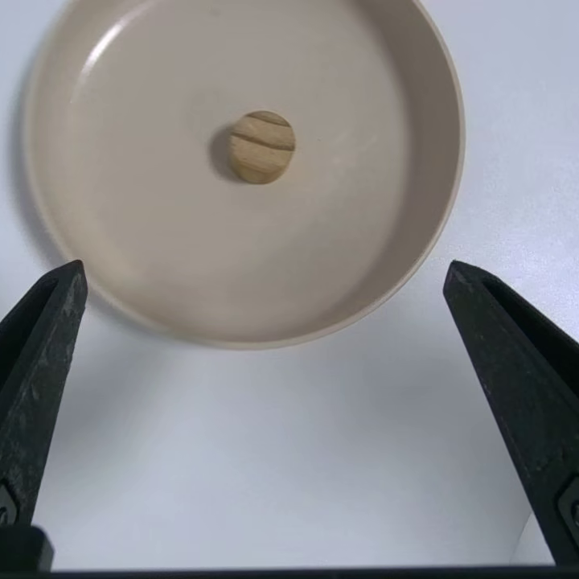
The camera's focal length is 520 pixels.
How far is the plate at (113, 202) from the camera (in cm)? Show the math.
Physical size ≈ 21.0 cm
Edge pixels: (25, 174), (460, 174)
Size in pixels = 460 - 25 = 435 px
Depth = focal length × physical size / size in pixels = 520 × 21.0 / 435 = 25.1 cm
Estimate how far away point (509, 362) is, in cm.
9.7
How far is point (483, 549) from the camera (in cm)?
26.6
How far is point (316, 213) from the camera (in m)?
0.28
